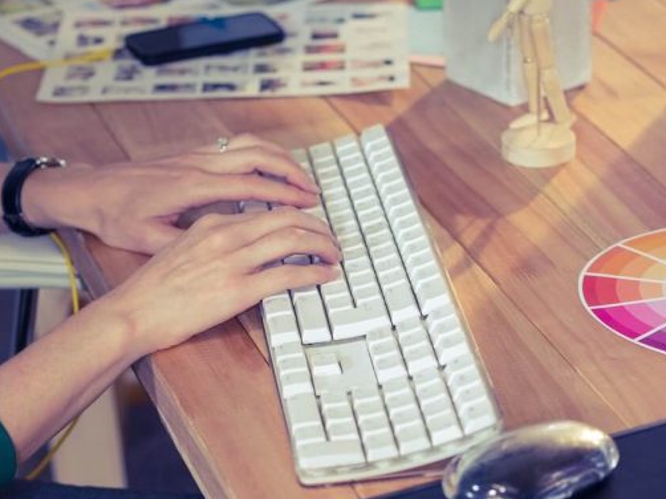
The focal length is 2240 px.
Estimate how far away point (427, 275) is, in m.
1.546
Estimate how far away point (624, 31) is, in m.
2.037
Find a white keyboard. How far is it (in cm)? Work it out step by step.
Pixel: (374, 331)
Opposite edges: (353, 134), (385, 474)
Size in pixels = sqrt((385 - 353)^2 + (474 - 134)^2) = 342 px
Physical size: about 22.6 cm
Distance = focal length * physical size / size in pixels = 2240 * 22.6 / 342 = 148.0 cm
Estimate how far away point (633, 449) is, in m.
1.381
